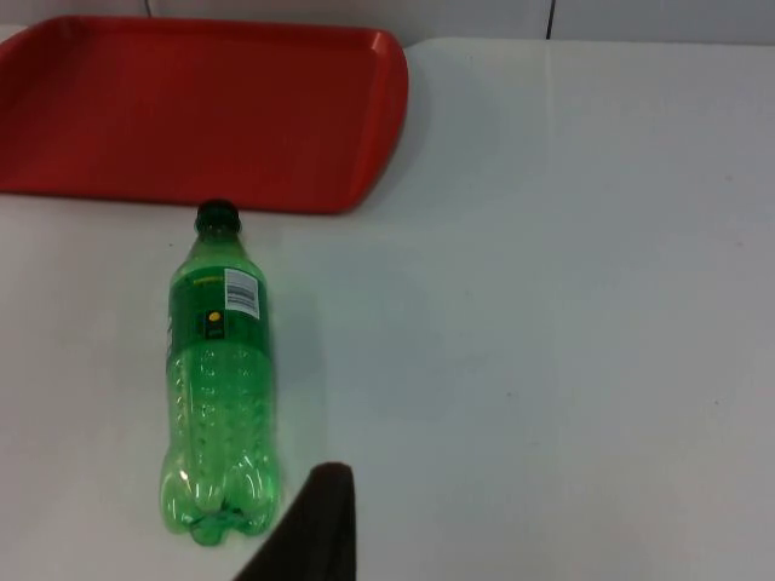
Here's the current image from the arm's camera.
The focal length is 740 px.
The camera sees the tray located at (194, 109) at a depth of 26 in.
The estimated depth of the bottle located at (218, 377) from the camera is 16 in.
